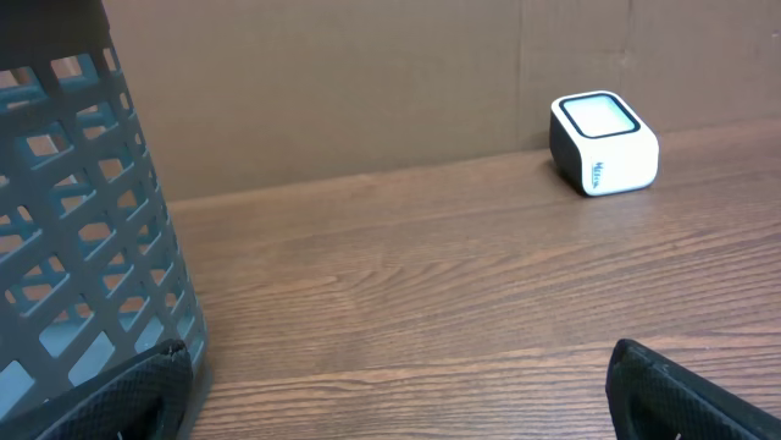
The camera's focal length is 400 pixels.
I need to know whether the grey basket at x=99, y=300 is less than 290 mm from the hand's fingertips. Return a boolean. True
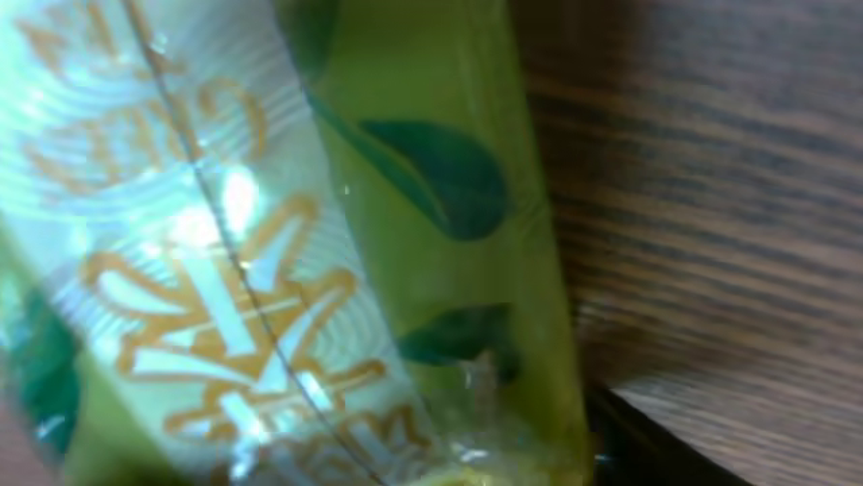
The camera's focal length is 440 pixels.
I need to know whether the green packet is less than 80 mm from the hand's fingertips. Return a boolean. True
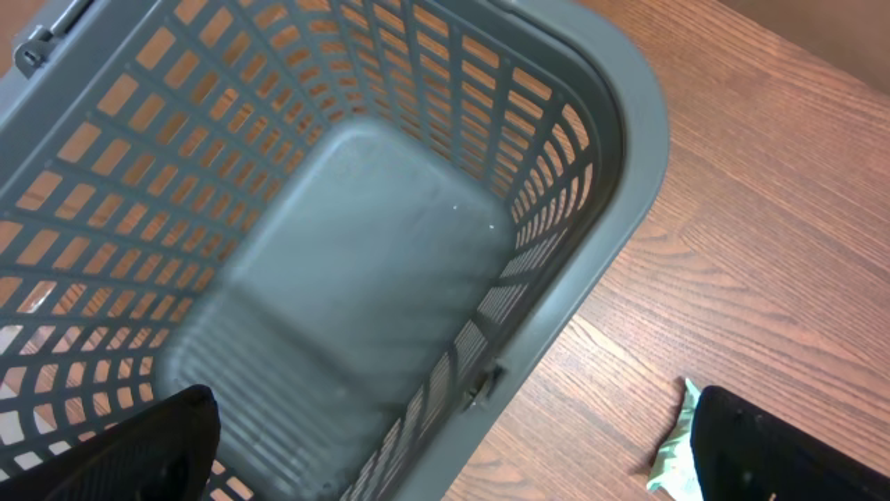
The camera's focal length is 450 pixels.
I need to know whether the grey basket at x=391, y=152 is less than 600 mm from the hand's fingertips. Return a boolean. True
